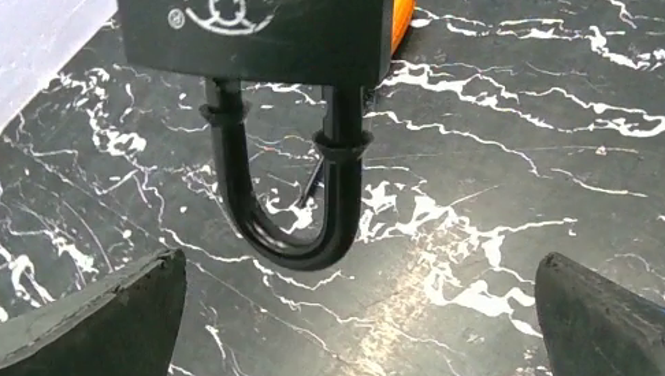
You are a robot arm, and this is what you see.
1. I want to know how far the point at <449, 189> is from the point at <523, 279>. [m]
Approx. 0.076 metres
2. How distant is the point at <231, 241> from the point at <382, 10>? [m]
Approx. 0.322 metres
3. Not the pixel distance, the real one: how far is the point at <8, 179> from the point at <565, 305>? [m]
Approx. 0.554 metres
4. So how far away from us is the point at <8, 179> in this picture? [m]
Approx. 0.555 metres
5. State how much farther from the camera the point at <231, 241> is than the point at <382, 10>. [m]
Approx. 0.306 metres
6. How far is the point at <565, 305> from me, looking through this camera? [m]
Approx. 0.123 metres
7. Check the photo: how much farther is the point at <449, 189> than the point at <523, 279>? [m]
Approx. 0.051 metres
